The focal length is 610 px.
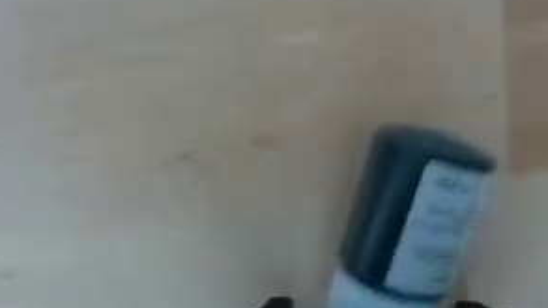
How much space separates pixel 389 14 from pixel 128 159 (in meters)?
0.050

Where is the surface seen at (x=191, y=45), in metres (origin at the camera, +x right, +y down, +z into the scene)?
(-0.013, -0.017, 0.102)

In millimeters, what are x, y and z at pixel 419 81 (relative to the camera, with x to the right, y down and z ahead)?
(24, -12, 99)

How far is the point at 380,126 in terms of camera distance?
101 mm

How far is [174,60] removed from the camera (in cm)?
10.2

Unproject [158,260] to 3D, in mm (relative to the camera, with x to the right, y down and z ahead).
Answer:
(-21, 19, 110)

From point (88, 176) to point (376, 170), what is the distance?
0.050 metres

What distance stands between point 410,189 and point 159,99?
0.144ft

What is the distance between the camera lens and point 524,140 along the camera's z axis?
0.099 m

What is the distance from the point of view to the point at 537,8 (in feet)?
0.310

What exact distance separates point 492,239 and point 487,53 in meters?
0.032

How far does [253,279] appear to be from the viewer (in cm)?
10.9

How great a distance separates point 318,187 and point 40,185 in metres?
0.049

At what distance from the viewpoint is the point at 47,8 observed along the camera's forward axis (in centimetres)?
10.3

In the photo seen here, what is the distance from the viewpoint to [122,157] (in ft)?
0.350

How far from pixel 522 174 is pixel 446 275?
0.023 metres

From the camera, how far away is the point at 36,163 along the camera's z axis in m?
0.109

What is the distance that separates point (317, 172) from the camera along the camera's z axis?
0.104 meters
